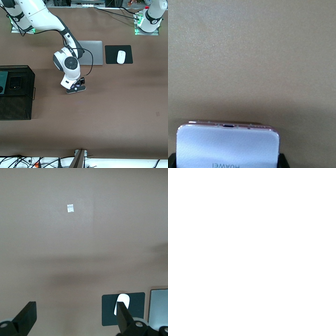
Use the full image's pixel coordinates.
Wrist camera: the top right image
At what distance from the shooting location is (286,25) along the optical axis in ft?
0.477

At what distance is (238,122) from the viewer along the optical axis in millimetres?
145

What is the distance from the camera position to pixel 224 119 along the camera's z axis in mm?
144

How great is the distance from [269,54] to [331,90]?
58mm

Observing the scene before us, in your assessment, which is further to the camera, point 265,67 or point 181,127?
point 265,67

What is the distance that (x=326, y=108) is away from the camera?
0.150 metres

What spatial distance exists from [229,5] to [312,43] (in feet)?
0.232

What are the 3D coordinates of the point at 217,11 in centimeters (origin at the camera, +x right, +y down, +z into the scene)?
(-2.7, -5.5, 14.1)

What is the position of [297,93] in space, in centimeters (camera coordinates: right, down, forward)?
(3.6, 0.8, 14.8)

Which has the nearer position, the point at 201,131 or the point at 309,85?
the point at 201,131

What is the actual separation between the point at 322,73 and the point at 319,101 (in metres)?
0.022

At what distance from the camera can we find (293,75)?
0.483 ft

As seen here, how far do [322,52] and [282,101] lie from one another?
5.0cm

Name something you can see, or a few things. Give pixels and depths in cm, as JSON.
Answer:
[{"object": "lilac-white phone", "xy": [228, 166], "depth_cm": 12.6}]

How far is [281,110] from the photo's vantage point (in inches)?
5.80

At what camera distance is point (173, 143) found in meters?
0.141

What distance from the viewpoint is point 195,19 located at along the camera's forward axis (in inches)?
5.50
